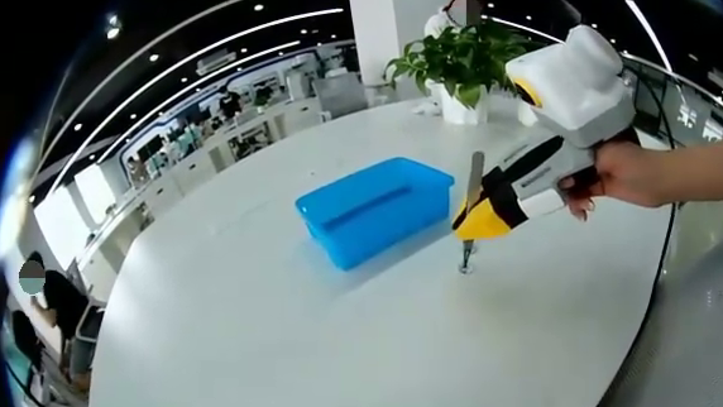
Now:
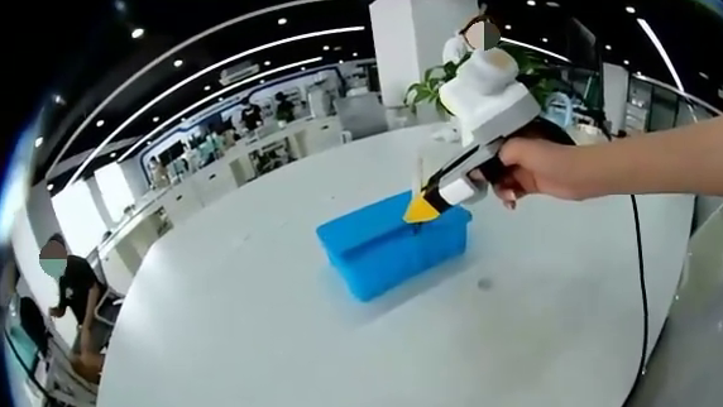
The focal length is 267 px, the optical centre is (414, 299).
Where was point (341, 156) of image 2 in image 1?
[322, 133]
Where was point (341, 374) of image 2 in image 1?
[326, 346]
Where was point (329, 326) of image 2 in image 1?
[312, 299]
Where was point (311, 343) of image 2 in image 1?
[295, 317]
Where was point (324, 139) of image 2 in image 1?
[303, 120]
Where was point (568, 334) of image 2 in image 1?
[558, 296]
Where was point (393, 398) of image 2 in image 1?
[380, 367]
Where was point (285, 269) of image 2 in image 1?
[266, 247]
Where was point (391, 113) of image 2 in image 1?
[371, 91]
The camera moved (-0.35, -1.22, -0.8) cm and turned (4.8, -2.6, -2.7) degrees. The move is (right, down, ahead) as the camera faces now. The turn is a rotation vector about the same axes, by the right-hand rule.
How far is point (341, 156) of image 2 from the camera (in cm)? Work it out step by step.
Same point in image 1: (322, 133)
Lens distortion: too large to triangulate
Estimated depth ~ 79.1 cm
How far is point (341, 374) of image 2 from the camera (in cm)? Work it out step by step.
Same point in image 1: (326, 346)
Lens distortion: small
With the camera's turn undone = (326, 346) rotated by (-4.8, 2.6, 2.7) degrees = (335, 365)
Parallax in y = 365 - 374 = -9 px, too small to triangulate
Estimated depth ~ 23.9 cm
